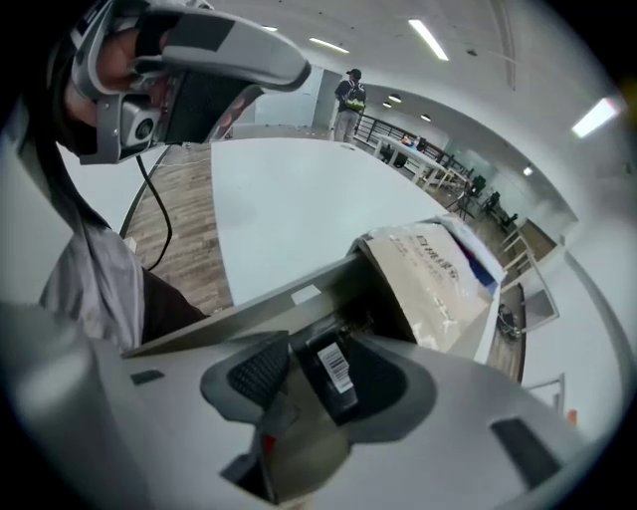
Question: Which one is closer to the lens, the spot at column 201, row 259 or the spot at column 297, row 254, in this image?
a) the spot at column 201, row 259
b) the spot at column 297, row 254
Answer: b

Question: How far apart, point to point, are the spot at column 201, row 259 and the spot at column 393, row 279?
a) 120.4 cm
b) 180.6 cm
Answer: a

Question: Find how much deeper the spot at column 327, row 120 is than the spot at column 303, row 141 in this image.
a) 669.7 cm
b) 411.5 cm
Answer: b

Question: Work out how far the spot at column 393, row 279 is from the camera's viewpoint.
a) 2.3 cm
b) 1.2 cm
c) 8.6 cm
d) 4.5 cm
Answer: c

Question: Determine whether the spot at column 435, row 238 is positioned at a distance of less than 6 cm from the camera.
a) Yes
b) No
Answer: b

